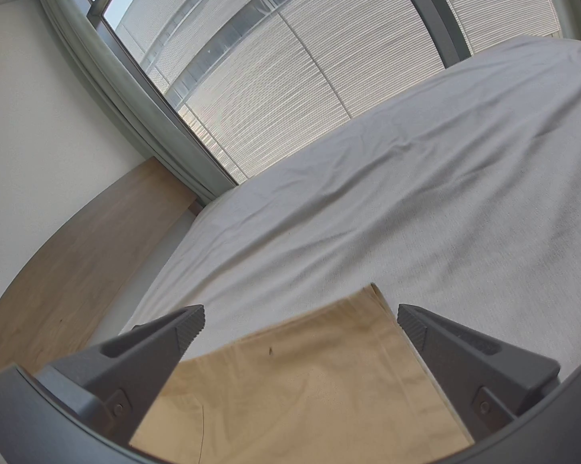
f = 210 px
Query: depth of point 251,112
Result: About 38.4 inches
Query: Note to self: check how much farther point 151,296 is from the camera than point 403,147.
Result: About 13.6 inches
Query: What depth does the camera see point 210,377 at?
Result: About 9.4 inches
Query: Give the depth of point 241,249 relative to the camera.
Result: About 19.7 inches
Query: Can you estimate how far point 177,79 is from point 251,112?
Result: About 20.0 inches
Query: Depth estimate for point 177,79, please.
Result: About 35.9 inches
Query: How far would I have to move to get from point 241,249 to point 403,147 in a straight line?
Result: About 17.3 inches
